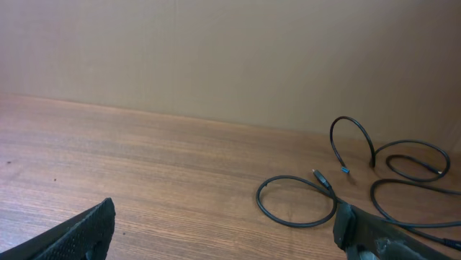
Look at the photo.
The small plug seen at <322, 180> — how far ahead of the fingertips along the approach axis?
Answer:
272 mm.
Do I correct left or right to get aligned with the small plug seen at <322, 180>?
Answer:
Right.
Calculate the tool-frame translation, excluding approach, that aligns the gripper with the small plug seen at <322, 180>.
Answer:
167 mm right, 185 mm down.
